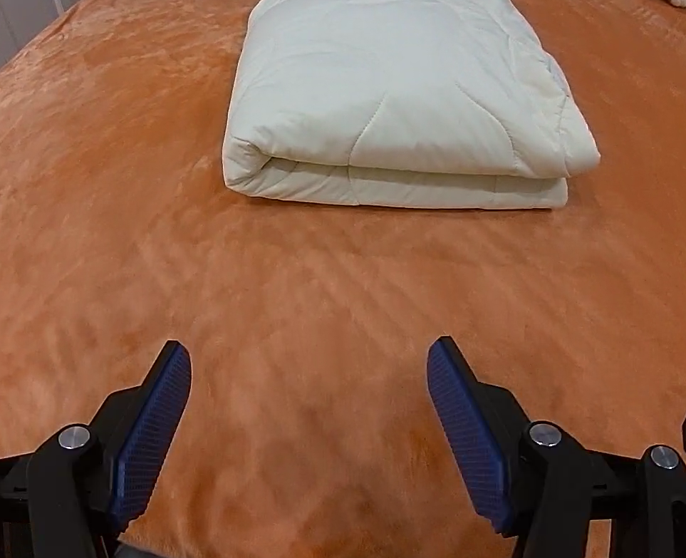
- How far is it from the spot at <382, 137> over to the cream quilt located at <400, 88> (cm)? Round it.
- 3 cm
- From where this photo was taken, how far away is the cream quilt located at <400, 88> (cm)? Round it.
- 25 cm
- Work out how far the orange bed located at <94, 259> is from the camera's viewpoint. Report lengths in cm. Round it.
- 28 cm
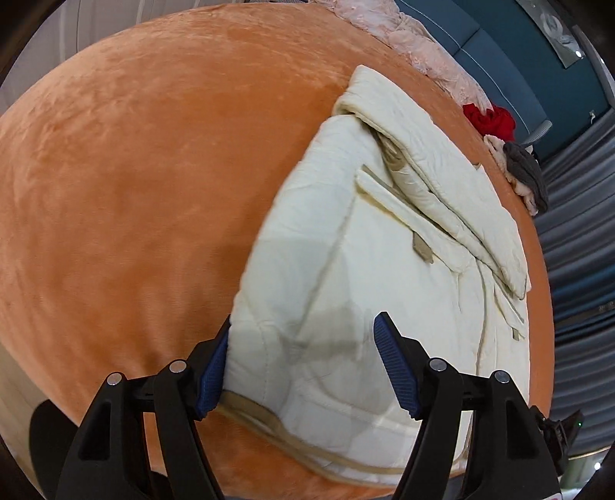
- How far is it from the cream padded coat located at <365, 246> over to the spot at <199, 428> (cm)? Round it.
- 15 cm
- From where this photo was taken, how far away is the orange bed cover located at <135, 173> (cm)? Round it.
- 12 cm
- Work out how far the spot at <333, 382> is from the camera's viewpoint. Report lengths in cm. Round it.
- 11 cm
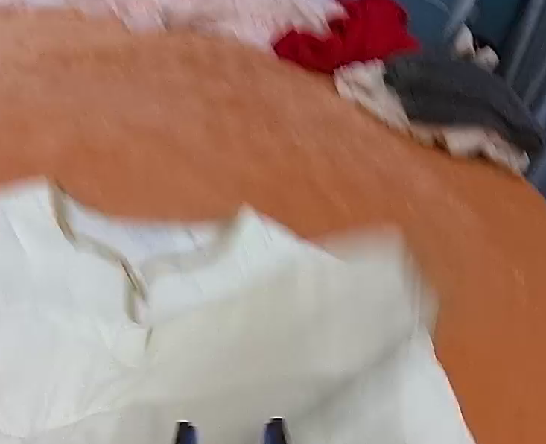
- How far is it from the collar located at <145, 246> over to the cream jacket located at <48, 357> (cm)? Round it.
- 14 cm
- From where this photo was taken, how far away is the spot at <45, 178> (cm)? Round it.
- 43 cm
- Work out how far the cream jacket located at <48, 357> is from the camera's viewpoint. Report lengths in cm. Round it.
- 25 cm
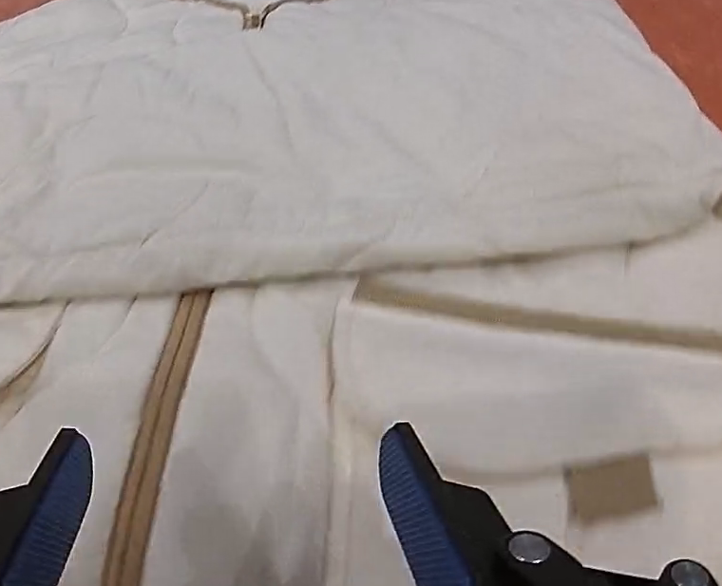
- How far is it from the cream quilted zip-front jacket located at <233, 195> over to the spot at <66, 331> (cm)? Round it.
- 9 cm
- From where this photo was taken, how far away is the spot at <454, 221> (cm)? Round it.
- 22 cm
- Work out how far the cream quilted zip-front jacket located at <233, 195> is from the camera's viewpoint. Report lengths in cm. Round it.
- 23 cm
